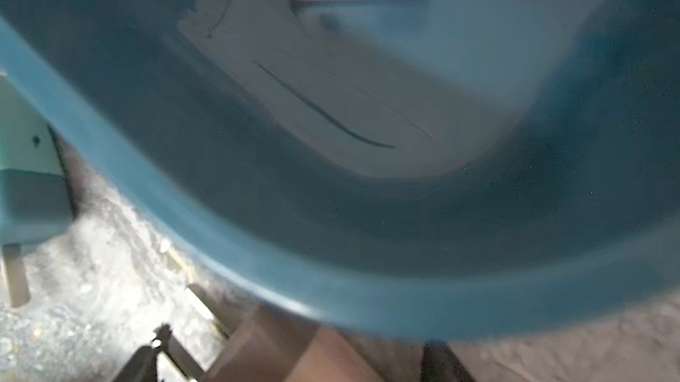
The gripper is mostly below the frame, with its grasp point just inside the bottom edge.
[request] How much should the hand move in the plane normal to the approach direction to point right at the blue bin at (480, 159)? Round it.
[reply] You'd move 4 centimeters right and 4 centimeters up.
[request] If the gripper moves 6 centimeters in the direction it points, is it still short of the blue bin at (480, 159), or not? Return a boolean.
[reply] false
